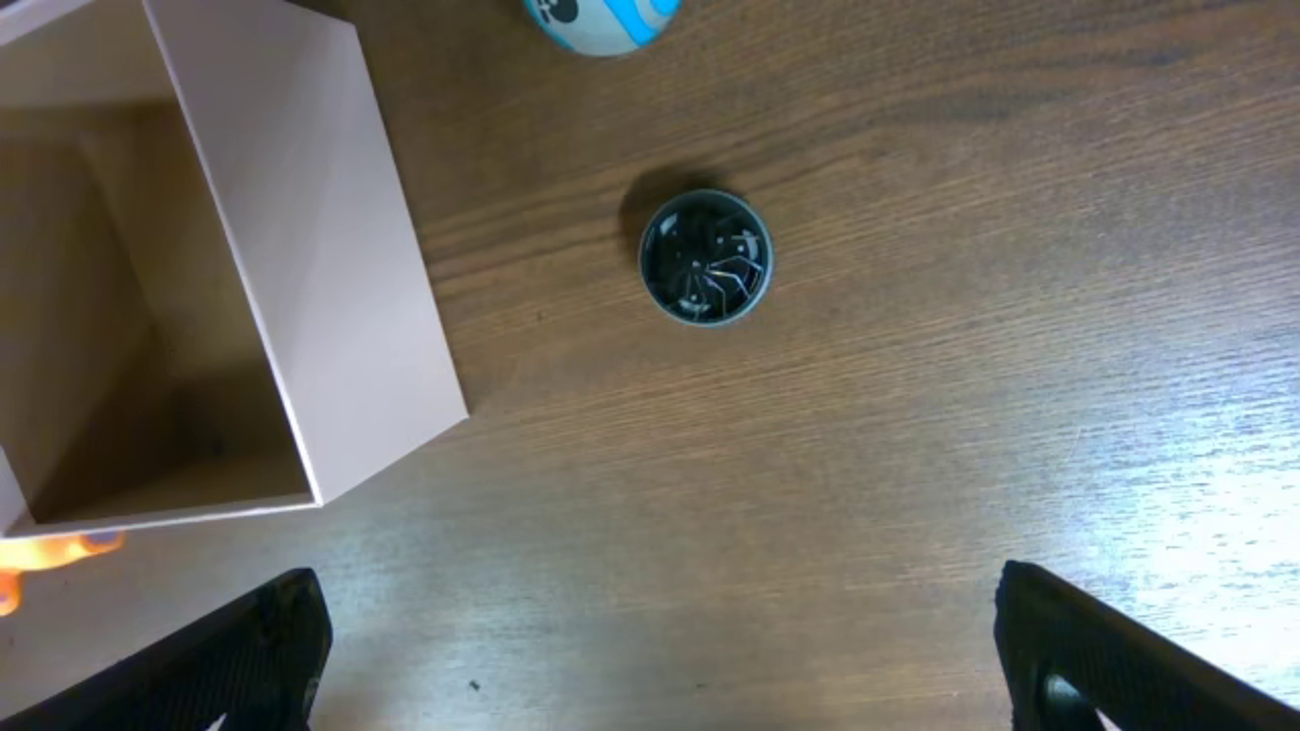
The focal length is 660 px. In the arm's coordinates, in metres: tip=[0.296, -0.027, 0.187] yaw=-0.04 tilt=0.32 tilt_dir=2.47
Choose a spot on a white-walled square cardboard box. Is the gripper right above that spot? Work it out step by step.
White-walled square cardboard box: pixel (228, 374)
Where the gripper would land: (767, 336)
Offset right in the picture ≈ -0.293 m
Offset up in the picture ≈ -0.038 m
Picture right, in the arm's axes = (cos(yaw), sin(yaw)) = (cos(-0.04), sin(-0.04)) = (0.999, -0.040)
Picture up, in the arm's axes = (-sin(yaw), cos(yaw)) = (0.040, 0.999)
Move = offset right * picture right + offset up * picture up = -0.293 * (0.999, -0.040) + (-0.038) * (0.040, 0.999) = (-0.294, -0.026) m
Target = tip + move = (0.296, -0.027) + (-0.294, -0.026) = (0.002, -0.053) m
Distance to move = sqrt((-0.294)^2 + (-0.026)^2) = 0.295 m
Lined up (within 0.02 m)? 0.295 >= 0.02, so no
